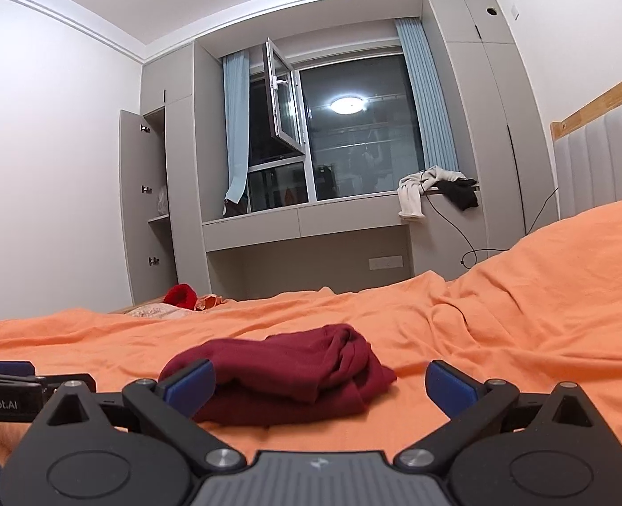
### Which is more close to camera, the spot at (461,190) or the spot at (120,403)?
spot at (120,403)

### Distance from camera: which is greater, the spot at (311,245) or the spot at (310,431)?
spot at (311,245)

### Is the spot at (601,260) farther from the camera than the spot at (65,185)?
Nope

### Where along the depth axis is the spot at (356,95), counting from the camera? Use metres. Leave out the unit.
2.80

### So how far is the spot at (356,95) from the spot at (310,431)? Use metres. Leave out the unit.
3.05

